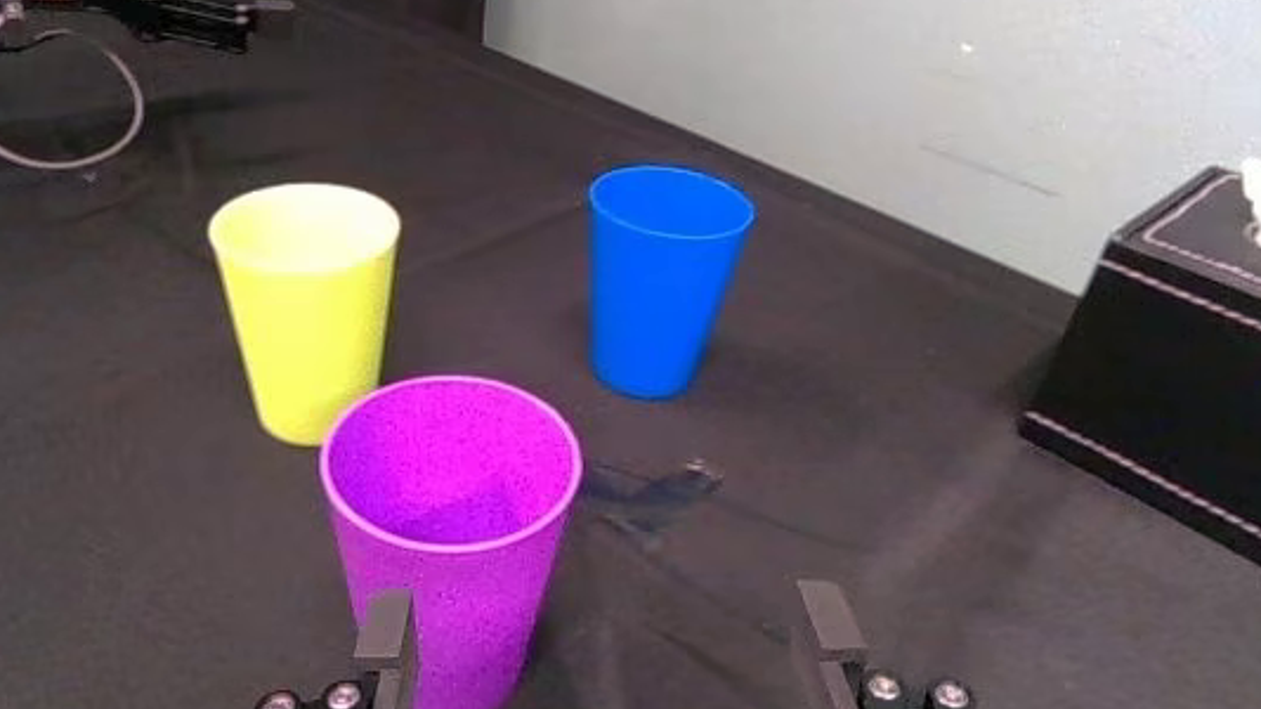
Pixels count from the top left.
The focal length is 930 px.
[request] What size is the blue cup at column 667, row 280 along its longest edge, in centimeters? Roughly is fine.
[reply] 10 centimeters.
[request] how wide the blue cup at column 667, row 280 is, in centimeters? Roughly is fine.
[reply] 5 centimeters.
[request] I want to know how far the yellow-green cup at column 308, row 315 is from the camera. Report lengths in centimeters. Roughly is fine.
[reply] 30 centimeters.
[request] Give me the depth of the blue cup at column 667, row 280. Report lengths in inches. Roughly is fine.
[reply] 14 inches.
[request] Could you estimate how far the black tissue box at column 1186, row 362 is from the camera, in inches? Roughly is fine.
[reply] 13 inches.
